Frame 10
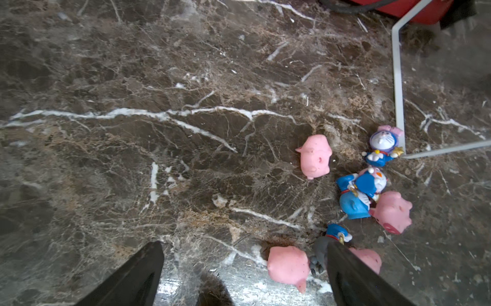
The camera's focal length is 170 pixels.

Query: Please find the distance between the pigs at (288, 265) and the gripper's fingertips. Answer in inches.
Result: 4 inches
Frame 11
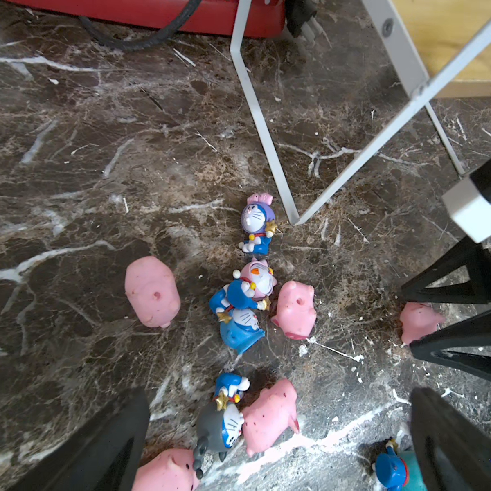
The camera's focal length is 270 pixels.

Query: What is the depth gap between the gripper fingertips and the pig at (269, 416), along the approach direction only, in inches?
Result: 2 inches
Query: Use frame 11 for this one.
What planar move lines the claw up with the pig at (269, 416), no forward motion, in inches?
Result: left by 0 inches, then down by 4 inches
